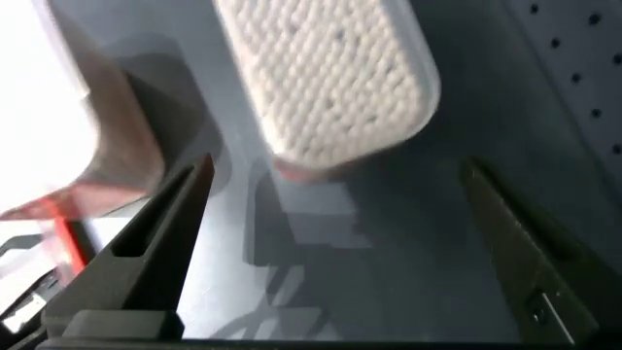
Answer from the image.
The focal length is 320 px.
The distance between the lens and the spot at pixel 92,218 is 0.17m.
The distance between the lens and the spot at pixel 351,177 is 0.18m.
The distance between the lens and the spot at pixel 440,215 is 0.18m.
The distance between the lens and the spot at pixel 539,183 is 0.19m.
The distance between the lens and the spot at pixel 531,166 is 0.19m.
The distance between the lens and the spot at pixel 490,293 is 0.18m.
